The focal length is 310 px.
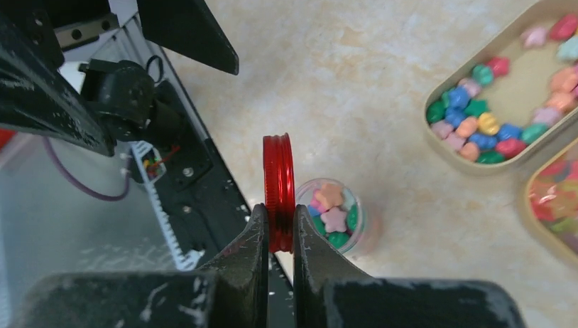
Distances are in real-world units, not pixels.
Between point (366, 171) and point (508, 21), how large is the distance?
231 millimetres

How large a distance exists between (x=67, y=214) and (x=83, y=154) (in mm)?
112

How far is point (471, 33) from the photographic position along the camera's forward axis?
1.163 ft

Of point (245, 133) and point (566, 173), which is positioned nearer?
point (566, 173)

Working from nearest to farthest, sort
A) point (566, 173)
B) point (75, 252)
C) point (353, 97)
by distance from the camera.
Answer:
point (566, 173) < point (353, 97) < point (75, 252)

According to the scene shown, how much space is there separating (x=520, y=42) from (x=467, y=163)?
15.6 cm

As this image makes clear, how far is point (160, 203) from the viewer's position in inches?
18.25

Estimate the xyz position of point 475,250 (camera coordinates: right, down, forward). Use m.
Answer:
(0.183, 0.085, 0.296)

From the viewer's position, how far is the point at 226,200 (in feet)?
1.389

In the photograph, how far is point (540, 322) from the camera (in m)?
0.262

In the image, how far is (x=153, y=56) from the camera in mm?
565

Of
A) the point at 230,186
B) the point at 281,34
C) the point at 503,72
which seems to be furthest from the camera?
the point at 281,34

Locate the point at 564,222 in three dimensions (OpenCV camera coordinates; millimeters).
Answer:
(238, 50, 258)

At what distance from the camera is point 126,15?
2.050 feet

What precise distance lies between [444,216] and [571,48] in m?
0.201

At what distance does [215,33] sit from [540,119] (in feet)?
0.999

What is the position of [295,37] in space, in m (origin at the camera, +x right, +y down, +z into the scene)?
(0.009, -0.186, 0.454)

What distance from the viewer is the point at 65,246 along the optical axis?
1.714 feet

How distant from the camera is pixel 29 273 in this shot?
0.542 meters

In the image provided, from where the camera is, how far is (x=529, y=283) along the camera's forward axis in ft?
0.893

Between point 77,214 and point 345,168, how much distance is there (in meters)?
0.475

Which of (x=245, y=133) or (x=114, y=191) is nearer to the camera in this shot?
(x=245, y=133)

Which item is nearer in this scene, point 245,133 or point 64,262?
point 245,133
